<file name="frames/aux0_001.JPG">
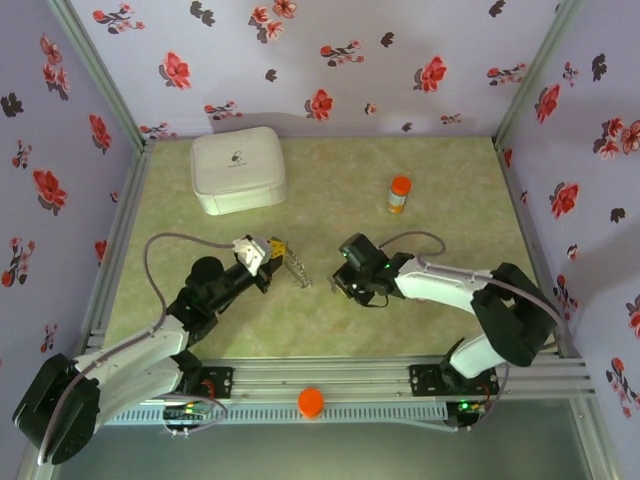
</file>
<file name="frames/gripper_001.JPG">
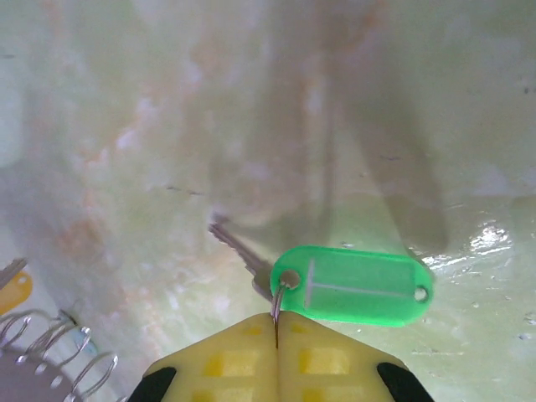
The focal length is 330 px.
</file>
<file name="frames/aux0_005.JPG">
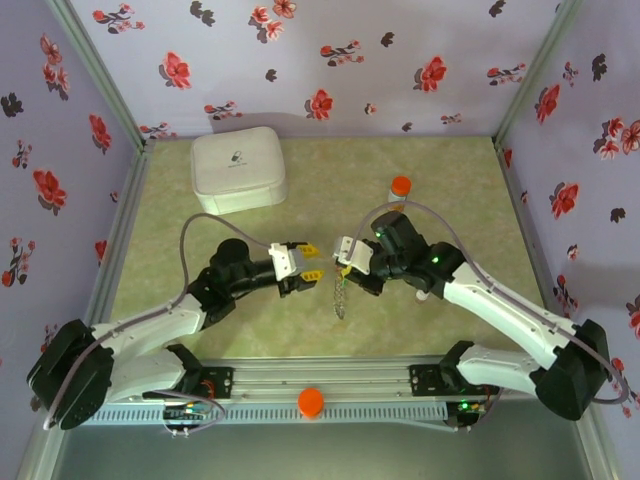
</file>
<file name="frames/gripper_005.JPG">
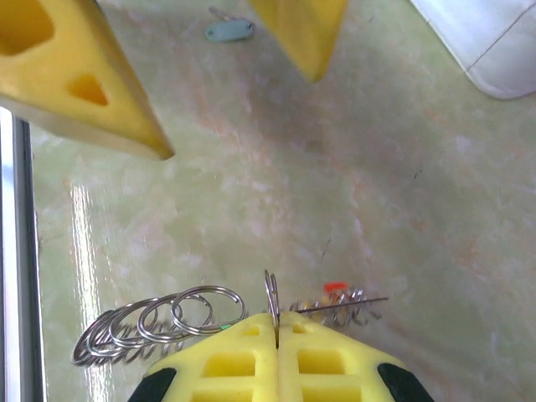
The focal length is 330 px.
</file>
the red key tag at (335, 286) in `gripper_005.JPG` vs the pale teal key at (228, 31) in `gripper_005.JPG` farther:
the pale teal key
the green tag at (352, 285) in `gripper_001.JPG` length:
5.3 centimeters
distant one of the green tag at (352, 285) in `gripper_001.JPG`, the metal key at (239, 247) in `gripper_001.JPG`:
the metal key
